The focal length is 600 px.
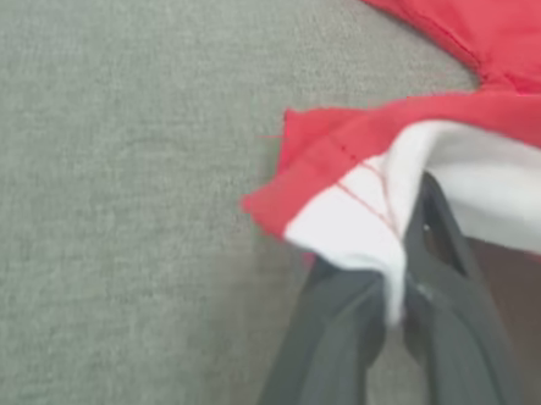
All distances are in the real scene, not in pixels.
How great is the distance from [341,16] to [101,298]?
6.57 inches

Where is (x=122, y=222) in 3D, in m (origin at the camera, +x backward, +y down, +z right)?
(-0.184, 0.005, -0.043)

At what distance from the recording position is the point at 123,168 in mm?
196

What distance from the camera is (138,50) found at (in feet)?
0.767

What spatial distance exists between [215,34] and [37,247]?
115 millimetres

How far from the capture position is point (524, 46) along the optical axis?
25.8 centimetres

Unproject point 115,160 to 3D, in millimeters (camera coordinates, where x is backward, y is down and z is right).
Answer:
(-198, -14, -49)

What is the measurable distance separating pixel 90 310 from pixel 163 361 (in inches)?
0.96

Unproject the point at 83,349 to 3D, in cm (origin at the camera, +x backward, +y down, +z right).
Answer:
(-16.1, 3.7, -4.7)

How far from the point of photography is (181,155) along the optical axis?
202mm

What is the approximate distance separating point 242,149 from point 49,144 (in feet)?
0.200

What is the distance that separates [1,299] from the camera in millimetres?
168

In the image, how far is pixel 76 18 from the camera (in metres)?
0.244

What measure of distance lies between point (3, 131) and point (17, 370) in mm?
82

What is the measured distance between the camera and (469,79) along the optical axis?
0.244 meters

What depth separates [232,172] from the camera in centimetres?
19.9

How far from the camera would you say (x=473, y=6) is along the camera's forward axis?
0.270 meters
